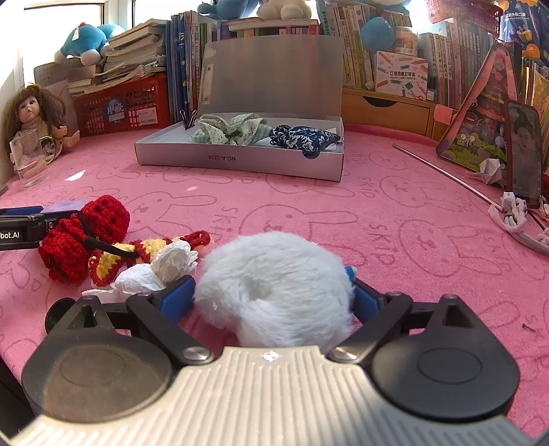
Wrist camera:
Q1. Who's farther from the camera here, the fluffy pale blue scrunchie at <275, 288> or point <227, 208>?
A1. Point <227, 208> is deeper.

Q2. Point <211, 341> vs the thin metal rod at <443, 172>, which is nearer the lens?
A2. Point <211, 341> is closer to the camera.

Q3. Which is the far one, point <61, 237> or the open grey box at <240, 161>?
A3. The open grey box at <240, 161> is further.

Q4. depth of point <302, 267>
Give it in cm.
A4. I'd estimate 11.1 centimeters.

